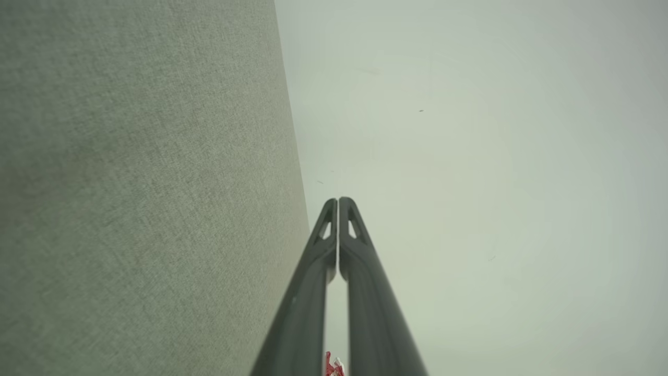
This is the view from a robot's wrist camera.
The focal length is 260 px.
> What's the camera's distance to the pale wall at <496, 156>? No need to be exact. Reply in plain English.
From the lens, the pale wall at <496, 156> is about 60 cm away.
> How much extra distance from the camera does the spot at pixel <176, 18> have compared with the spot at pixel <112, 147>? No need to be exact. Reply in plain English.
The depth offset of the spot at pixel <176, 18> relative to the spot at pixel <112, 147> is 4 cm.
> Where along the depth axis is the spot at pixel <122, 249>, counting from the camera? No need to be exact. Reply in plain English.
The distance from the camera to the spot at pixel <122, 249> is 14 cm.
